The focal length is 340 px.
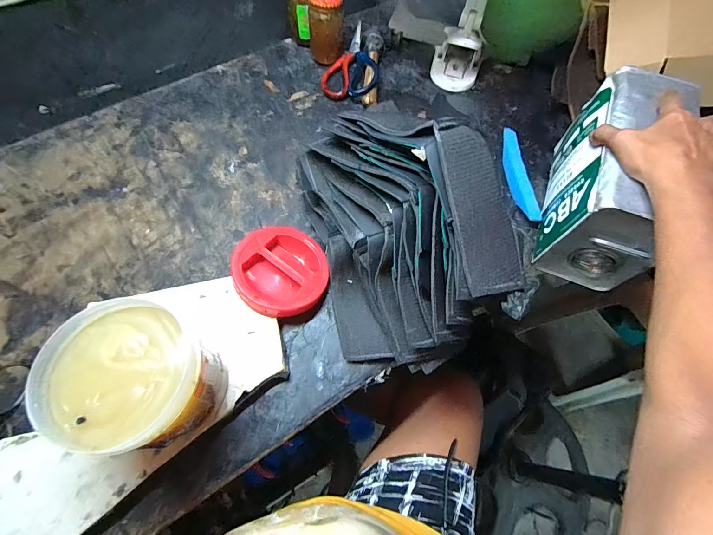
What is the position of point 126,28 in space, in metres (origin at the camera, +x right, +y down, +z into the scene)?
(-0.367, -0.382, 0.548)

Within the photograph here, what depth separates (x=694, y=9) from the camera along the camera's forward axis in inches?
18.40

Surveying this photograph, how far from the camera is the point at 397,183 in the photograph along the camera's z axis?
37.6cm

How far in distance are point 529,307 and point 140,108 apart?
1083 millimetres

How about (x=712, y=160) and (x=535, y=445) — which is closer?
(x=712, y=160)

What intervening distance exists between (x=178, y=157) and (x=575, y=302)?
3.265 ft

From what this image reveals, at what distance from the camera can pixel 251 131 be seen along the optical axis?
583mm

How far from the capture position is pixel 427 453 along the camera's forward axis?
51.2 cm

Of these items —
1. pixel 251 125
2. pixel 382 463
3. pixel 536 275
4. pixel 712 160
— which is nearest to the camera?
pixel 712 160

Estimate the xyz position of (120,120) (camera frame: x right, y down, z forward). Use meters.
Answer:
(-0.400, -0.248, 0.581)

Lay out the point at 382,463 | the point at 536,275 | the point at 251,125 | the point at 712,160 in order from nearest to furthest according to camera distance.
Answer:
the point at 712,160, the point at 382,463, the point at 251,125, the point at 536,275

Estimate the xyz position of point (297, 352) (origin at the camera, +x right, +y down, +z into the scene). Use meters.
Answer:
(-0.074, 0.106, 0.430)

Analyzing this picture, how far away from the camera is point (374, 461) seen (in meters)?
0.541

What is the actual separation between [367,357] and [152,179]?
42.8 centimetres

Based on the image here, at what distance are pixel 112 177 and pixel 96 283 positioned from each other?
0.178 meters

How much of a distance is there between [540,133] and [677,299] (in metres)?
0.425

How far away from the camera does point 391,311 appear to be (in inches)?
16.00

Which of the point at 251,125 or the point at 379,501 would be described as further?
the point at 251,125

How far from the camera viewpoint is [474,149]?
347mm

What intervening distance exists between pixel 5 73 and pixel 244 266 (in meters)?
0.518

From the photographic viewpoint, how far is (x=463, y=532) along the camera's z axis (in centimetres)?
46.1

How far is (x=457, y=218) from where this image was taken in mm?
335

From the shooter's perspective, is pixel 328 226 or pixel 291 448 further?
pixel 291 448
